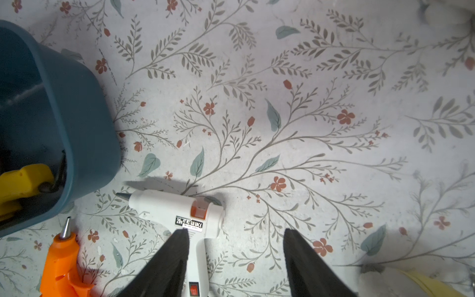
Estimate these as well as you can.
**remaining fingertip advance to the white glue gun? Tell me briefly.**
6.3 centimeters.

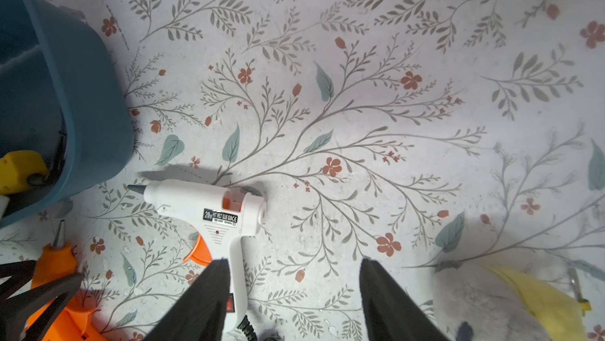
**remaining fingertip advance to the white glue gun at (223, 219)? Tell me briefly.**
7.7 centimeters.

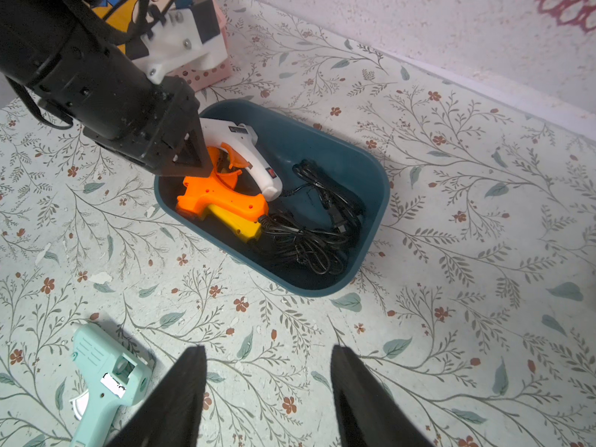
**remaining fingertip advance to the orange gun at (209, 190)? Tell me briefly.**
22.4 centimeters.

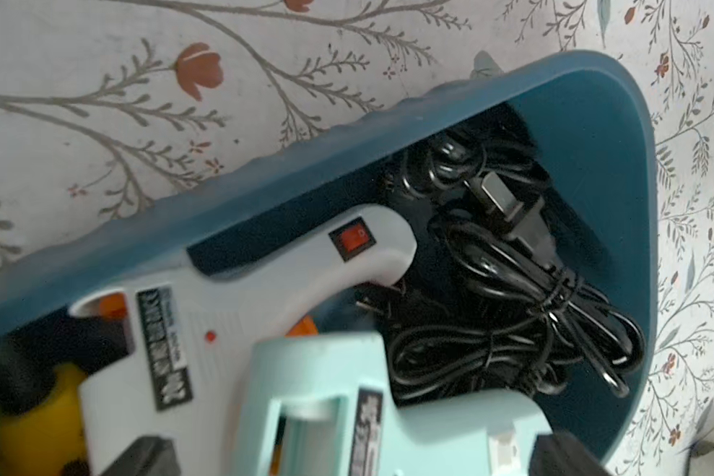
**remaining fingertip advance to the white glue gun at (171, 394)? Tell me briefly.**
2.1 centimeters.

